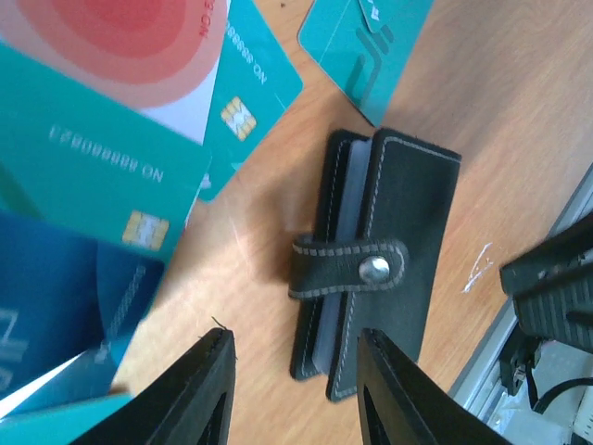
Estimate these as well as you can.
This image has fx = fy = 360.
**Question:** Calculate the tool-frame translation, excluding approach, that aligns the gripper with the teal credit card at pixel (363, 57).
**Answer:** 2.5 centimetres right, 6.7 centimetres up

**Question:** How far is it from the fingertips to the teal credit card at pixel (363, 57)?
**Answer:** around 11.0 centimetres

